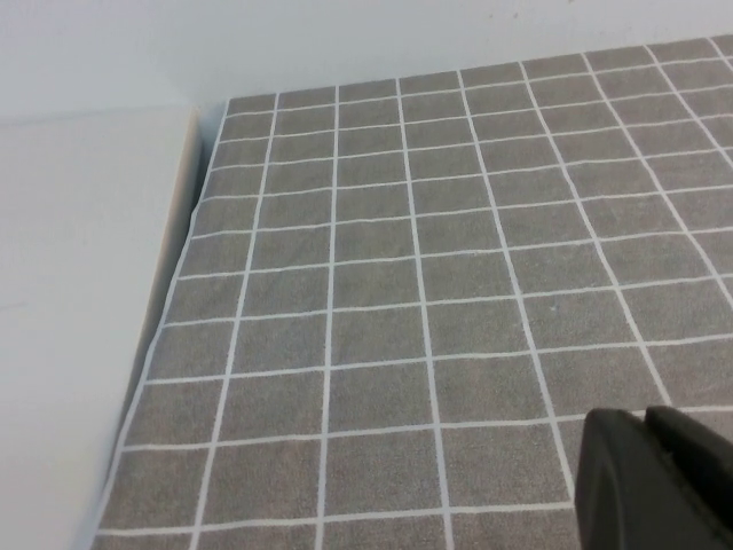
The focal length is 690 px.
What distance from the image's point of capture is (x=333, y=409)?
0.317 metres

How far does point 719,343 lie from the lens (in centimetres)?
32.3

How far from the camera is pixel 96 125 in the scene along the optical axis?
569mm

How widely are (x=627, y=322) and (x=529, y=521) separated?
122 millimetres

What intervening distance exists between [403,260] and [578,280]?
0.313ft

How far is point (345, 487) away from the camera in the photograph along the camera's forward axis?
0.285m

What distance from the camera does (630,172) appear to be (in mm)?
434

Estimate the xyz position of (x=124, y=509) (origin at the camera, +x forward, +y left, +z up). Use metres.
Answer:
(0.288, 0.098, -0.093)

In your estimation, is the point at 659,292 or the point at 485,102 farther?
the point at 485,102

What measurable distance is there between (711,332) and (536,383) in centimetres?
8.9

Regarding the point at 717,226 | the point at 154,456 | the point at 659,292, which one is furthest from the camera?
the point at 717,226

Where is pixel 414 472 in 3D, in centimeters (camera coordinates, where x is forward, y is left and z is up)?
(28.7, -2.1, -7.8)

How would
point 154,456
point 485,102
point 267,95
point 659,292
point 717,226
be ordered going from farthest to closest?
point 267,95, point 485,102, point 717,226, point 659,292, point 154,456

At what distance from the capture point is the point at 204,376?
341 millimetres

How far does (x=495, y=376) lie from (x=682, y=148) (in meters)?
0.232

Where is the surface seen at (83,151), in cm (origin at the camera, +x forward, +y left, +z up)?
(53.7, 21.5, 10.2)

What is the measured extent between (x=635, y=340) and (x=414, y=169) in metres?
0.197

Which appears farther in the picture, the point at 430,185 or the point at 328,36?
the point at 328,36

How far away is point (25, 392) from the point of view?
34.7 centimetres

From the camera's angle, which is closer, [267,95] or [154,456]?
[154,456]

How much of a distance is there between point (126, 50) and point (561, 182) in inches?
13.97

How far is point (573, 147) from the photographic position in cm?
46.4

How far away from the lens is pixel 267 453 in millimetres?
302
